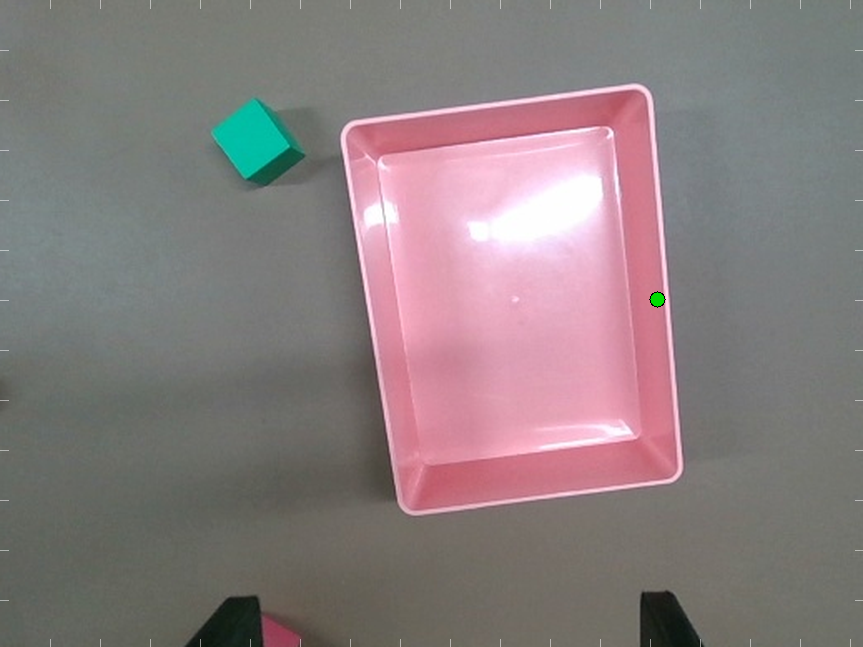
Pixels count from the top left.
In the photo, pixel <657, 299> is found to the right of the gripper.
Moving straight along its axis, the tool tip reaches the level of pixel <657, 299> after 14.7 in.
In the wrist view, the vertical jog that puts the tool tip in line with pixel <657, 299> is 2.9 in up.
